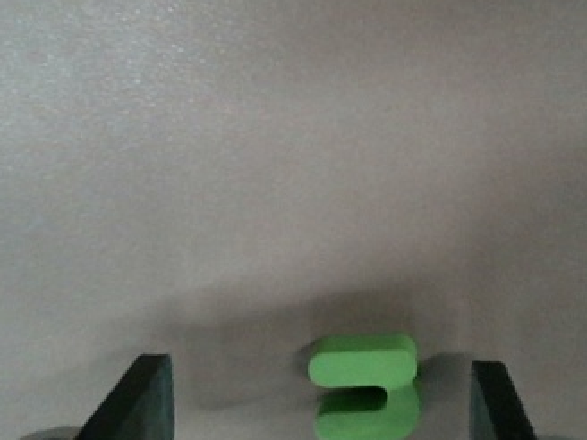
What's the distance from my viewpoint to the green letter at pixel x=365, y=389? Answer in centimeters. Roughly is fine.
17 cm
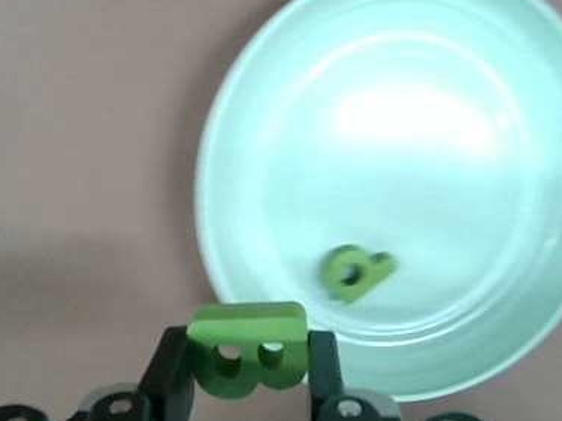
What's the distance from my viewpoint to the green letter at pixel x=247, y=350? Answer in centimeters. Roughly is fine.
15 cm
